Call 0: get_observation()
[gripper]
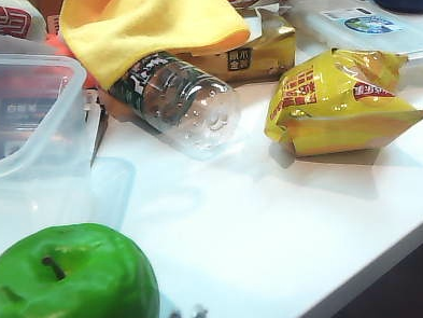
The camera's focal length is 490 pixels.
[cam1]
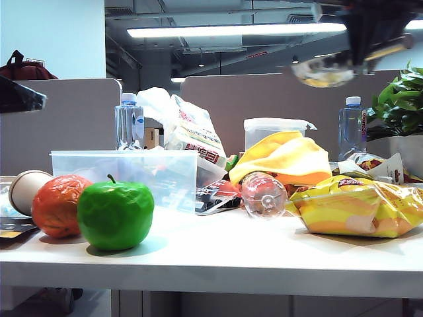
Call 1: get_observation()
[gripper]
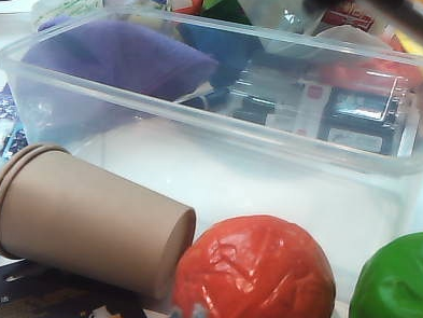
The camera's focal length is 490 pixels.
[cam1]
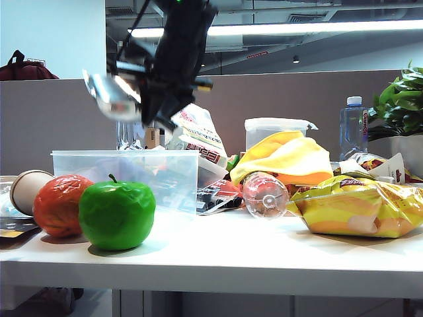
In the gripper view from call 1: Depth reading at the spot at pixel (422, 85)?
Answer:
approx. 331 mm
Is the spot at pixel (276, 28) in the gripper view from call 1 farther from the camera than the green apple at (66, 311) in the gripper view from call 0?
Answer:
yes
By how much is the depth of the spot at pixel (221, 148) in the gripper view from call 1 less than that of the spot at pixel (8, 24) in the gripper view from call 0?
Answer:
144 mm
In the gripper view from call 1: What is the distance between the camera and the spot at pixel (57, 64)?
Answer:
approx. 365 mm
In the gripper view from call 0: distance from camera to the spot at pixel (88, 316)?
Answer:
approx. 204 mm
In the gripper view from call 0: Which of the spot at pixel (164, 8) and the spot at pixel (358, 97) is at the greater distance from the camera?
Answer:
the spot at pixel (164, 8)
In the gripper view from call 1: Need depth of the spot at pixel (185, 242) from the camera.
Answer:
approx. 288 mm
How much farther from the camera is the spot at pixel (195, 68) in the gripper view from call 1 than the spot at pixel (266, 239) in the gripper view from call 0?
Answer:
92 mm
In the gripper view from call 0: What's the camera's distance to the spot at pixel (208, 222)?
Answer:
approx. 348 mm
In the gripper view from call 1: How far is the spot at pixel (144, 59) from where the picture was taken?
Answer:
approx. 429 mm
